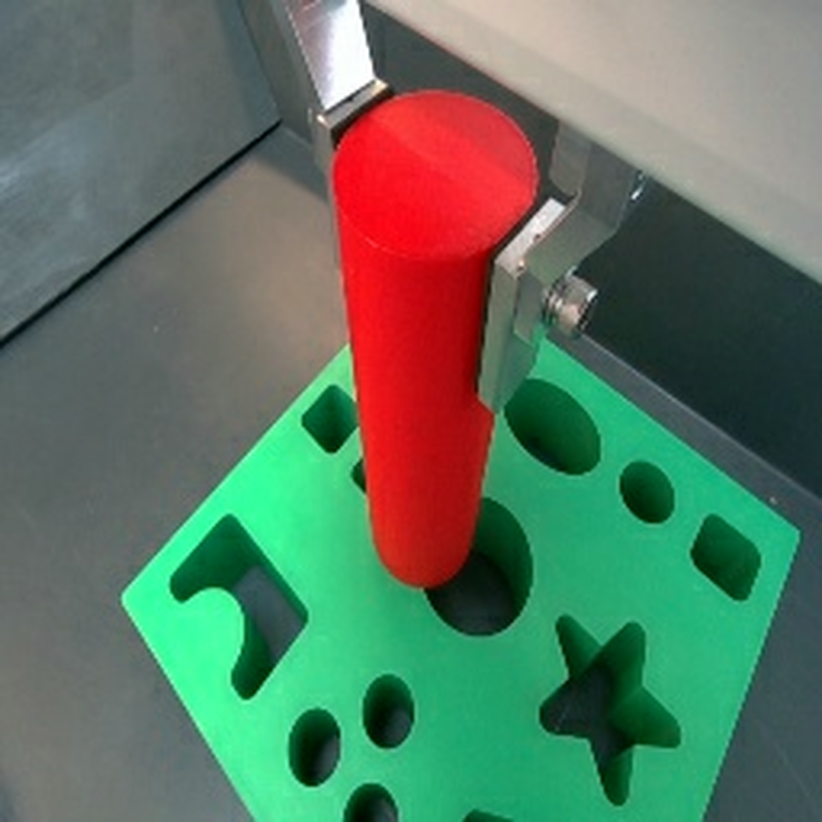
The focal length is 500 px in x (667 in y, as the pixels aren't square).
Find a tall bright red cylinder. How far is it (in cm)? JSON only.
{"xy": [425, 187], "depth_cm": 11.8}
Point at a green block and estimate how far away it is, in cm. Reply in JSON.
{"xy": [643, 582], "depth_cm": 22.9}
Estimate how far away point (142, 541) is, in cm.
29.8
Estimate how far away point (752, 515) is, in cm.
24.2
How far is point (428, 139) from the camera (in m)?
0.126
